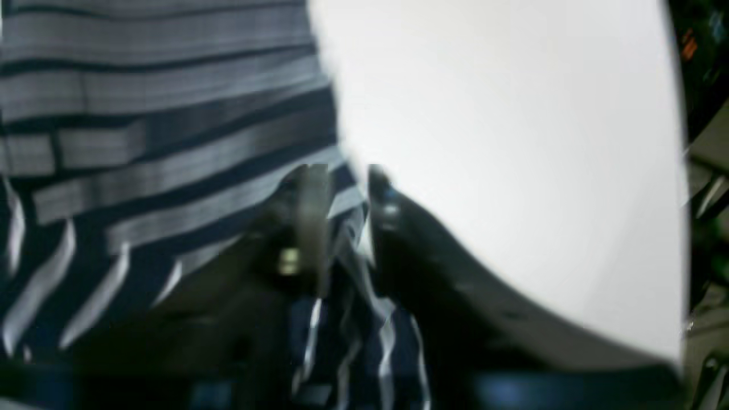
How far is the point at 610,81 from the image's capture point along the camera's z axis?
0.275 m

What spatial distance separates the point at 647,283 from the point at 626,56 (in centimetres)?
20.5

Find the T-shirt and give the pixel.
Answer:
(142, 142)

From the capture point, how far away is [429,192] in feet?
0.706

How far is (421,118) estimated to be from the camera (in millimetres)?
219

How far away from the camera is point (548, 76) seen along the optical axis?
254mm

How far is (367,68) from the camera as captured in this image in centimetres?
21.0

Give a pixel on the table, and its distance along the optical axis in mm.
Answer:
(512,171), 237 mm

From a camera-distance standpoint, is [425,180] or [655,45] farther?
[655,45]

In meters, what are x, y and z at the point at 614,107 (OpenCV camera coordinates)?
(0.221, -0.086, 0.274)

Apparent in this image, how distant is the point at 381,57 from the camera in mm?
214

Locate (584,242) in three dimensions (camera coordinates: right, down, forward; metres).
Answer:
(0.176, 0.030, 0.249)

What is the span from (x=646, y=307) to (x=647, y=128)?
16.0 cm

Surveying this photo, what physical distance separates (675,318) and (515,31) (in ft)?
0.943

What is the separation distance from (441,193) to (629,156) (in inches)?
7.58

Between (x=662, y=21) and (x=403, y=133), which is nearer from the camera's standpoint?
(x=403, y=133)

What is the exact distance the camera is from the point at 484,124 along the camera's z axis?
0.233 meters

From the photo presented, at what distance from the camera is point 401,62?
0.218m
